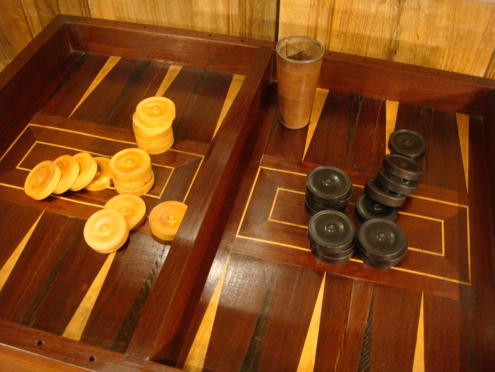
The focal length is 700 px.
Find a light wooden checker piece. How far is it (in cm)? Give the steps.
Position in the image: (106, 230)
Edges: (86, 241), (126, 221)
Apparent size = √((126 − 86)² + (241 − 221)²) = 45 px
Actual size ≈ 3.5 cm
Distance from the camera = focal length × actual size ÷ apparent size = 700 × 3.5 ÷ 45 = 54.4 cm
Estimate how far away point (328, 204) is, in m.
0.548
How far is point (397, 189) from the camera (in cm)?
54.6
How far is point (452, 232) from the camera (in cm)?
55.4
